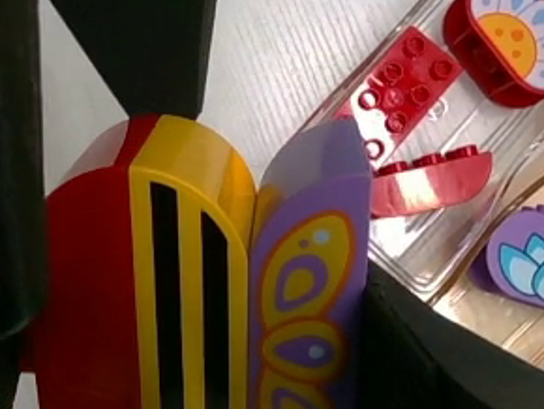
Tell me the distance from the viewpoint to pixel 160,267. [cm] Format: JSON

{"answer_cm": 11.8}

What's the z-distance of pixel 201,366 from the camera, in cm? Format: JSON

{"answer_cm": 12.4}

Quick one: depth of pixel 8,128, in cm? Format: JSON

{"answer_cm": 7.2}

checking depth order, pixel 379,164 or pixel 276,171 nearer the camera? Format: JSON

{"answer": "pixel 276,171"}

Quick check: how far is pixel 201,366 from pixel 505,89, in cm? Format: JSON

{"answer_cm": 25.8}

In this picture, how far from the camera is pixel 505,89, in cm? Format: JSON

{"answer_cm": 34.0}

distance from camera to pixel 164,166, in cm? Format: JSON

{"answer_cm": 11.5}

